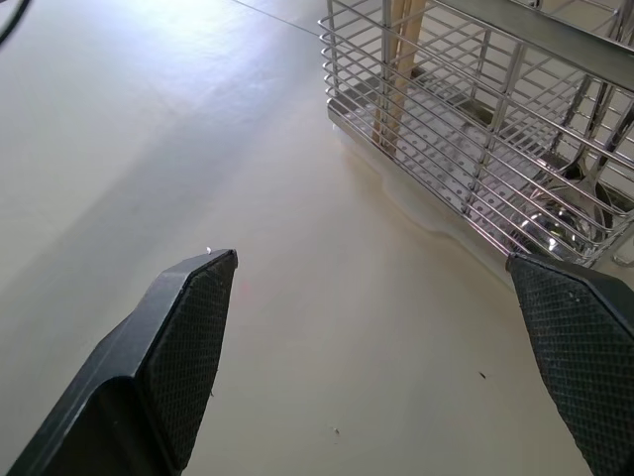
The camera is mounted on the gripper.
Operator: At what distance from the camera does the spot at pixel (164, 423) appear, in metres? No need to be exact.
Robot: roughly 0.06 metres
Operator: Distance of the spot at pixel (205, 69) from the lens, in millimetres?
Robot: roughly 398 millimetres
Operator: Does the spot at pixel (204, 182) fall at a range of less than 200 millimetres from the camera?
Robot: no
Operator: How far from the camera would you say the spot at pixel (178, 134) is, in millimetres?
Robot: roughly 341 millimetres
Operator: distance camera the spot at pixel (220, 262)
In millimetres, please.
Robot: roughly 92 millimetres
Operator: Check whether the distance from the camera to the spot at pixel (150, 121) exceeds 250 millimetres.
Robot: yes
